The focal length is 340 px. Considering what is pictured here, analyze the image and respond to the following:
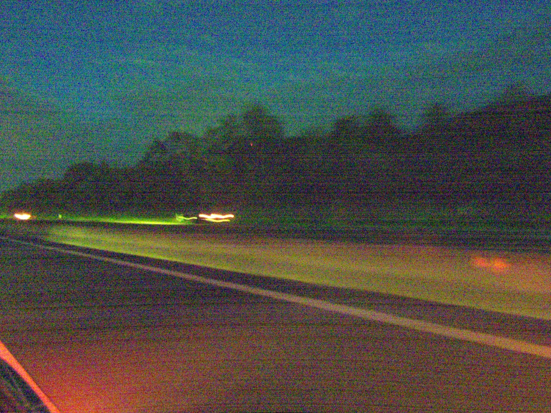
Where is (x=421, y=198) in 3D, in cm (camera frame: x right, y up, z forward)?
(1276, 68, 2971)

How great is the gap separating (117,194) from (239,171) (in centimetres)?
3181

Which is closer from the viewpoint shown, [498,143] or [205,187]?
[498,143]

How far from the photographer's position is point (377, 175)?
30.8 metres

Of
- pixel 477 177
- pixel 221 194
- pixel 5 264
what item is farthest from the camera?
pixel 221 194

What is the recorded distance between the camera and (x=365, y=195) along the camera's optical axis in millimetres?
32274

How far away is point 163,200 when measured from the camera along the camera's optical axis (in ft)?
184

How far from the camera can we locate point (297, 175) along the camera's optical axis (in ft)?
148

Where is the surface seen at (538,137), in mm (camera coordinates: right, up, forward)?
(23322, 5913, 29892)

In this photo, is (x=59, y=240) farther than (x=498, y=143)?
No

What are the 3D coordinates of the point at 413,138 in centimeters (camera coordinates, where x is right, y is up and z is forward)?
(1658, 788, 4082)

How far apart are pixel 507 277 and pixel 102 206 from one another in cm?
8002

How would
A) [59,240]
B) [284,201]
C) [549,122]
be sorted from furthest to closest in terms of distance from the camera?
[284,201]
[549,122]
[59,240]

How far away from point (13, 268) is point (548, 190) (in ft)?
95.7

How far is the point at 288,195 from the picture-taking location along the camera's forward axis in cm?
4025

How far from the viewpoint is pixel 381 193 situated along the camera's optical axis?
30215mm

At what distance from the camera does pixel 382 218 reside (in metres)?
29.4

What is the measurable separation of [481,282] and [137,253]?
11.7m

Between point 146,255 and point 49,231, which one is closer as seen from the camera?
point 146,255

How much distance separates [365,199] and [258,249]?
85.4 ft

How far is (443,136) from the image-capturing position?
3641 centimetres

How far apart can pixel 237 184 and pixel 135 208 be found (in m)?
26.0

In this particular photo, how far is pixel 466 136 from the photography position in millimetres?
35344
